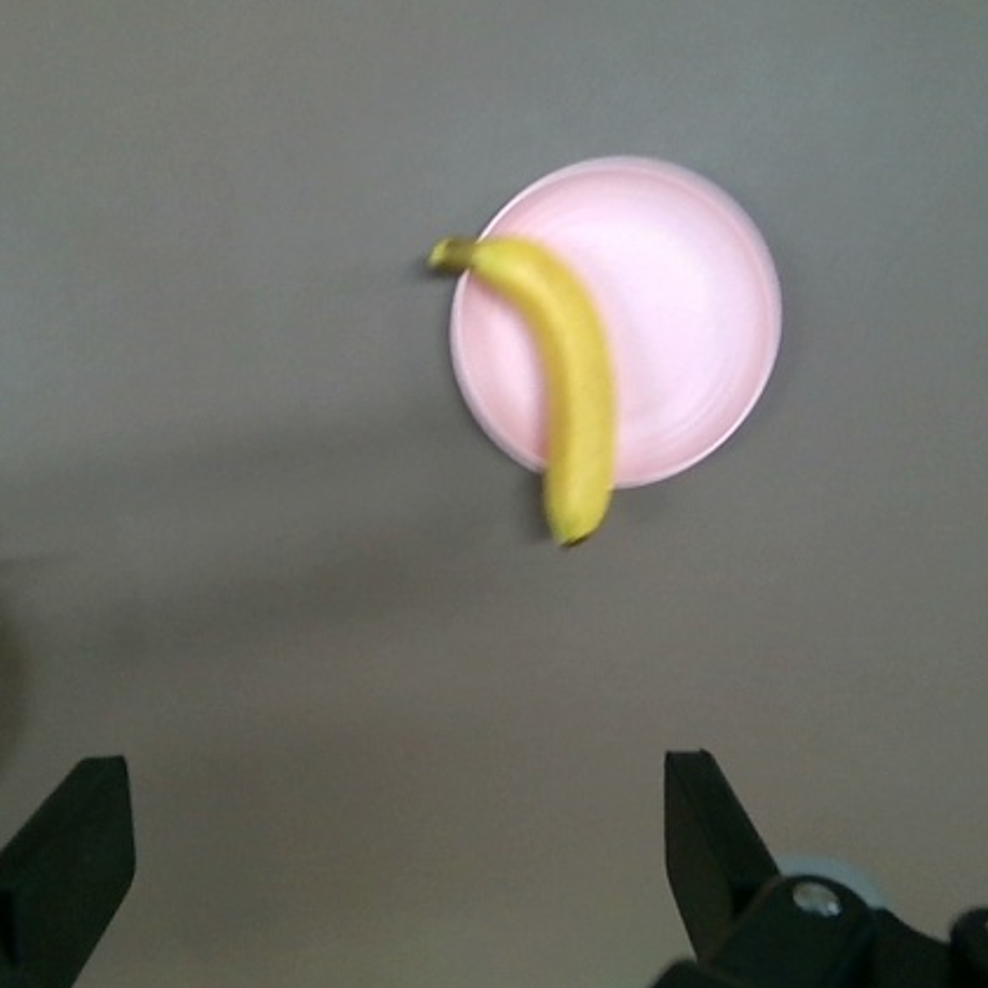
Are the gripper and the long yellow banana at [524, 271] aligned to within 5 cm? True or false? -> false
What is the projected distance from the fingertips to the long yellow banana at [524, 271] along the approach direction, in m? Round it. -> 0.39
